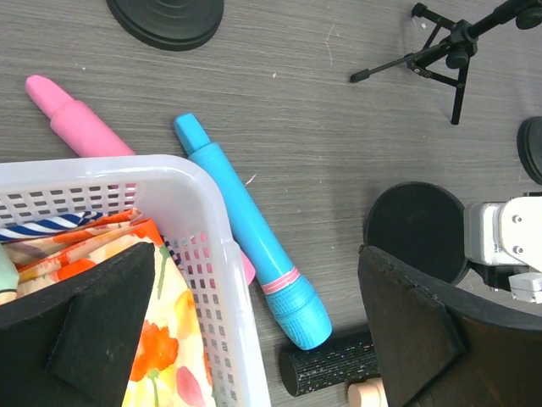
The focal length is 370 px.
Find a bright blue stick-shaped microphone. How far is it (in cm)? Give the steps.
Pixel: (292, 298)
Edges: (188, 114), (318, 345)
Span in pixels = √((318 − 188)² + (345 − 114)²) = 265 px
Physical span ≈ 23.2 cm
Distance = focal length × physical span ÷ span in pixels = 370 × 23.2 ÷ 265 = 32.4 cm
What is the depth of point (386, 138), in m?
0.440
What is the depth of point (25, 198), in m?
0.208
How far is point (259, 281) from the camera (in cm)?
32.4
